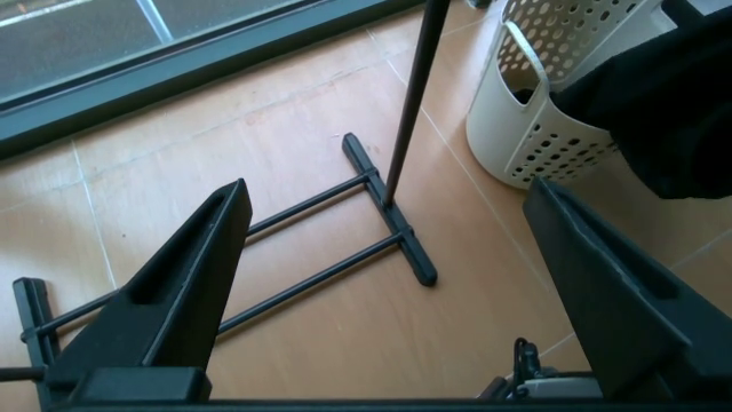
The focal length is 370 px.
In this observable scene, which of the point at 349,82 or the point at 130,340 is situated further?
the point at 349,82

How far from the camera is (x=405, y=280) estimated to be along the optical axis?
79.9 cm

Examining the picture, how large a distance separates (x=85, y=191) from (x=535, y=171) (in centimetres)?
99.9

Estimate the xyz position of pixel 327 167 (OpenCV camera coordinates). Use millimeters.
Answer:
(-80, -90, 893)

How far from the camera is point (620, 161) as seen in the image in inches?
36.61

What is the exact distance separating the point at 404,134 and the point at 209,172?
0.53 m

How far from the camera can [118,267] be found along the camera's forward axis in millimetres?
784

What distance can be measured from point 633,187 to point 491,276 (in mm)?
441

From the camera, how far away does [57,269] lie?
2.557 ft

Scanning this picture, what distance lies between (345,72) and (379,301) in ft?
1.99

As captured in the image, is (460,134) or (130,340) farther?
(460,134)

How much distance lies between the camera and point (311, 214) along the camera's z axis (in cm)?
84.8

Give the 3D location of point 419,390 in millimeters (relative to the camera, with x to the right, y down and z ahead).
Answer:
(113, 361, 718)

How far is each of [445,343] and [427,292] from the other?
4.28 inches

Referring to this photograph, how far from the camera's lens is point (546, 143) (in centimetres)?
68.6

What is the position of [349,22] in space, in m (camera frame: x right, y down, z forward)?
(-0.032, -0.503, 1.020)

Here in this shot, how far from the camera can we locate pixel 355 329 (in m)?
0.76

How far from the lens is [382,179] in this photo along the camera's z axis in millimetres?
876

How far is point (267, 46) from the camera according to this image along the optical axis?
0.95m

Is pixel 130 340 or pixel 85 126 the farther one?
pixel 85 126

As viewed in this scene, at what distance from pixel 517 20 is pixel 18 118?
44.66 inches
